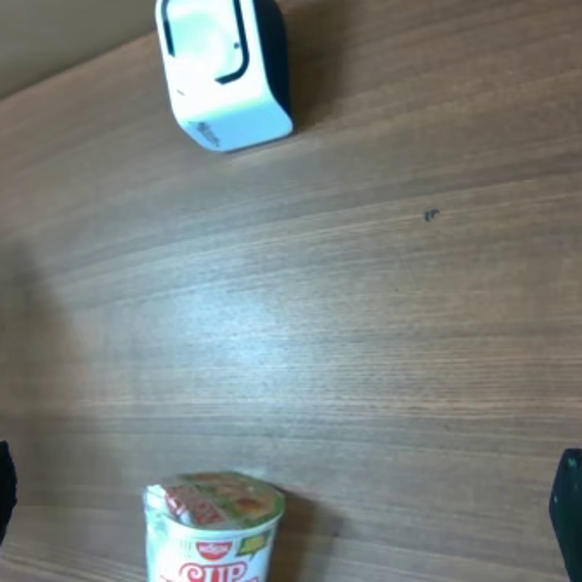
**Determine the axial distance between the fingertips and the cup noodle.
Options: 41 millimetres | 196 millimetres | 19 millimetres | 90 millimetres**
196 millimetres

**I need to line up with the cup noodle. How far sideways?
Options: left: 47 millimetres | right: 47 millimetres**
left: 47 millimetres

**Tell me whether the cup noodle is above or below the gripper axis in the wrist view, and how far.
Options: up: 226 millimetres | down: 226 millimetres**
down: 226 millimetres

